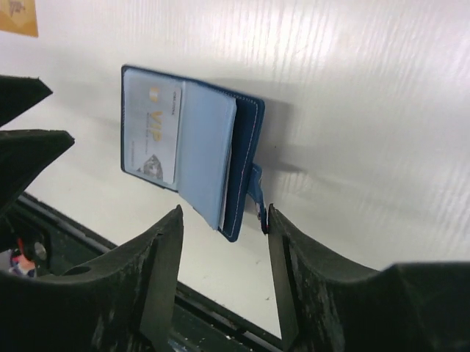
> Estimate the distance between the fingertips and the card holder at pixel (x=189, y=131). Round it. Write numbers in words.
Ten centimetres
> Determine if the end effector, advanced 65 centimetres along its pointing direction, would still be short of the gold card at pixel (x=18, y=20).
No
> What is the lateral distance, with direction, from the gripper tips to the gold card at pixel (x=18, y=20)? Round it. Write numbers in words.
Left twenty-four centimetres
